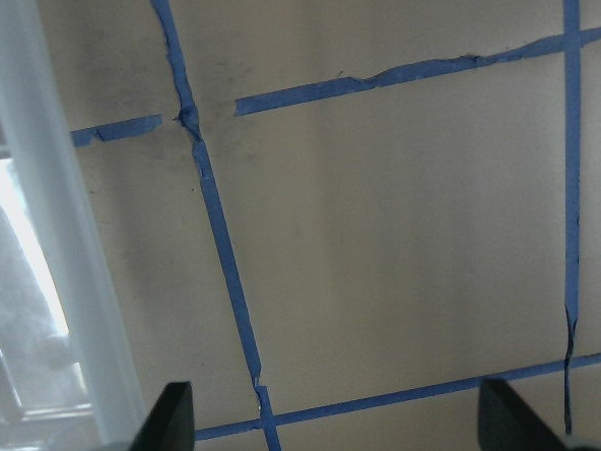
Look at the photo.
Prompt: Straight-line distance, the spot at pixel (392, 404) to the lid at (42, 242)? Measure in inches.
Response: About 11.2 inches.

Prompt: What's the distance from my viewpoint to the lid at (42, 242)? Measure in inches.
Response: About 12.3 inches.

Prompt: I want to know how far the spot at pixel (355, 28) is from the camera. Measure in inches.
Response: About 11.0 inches.

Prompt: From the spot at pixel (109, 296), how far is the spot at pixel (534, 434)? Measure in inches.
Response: About 11.3 inches.

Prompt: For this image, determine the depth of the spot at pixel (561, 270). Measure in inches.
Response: About 13.4 inches.

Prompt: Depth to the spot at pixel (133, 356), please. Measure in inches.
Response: About 13.6 inches.

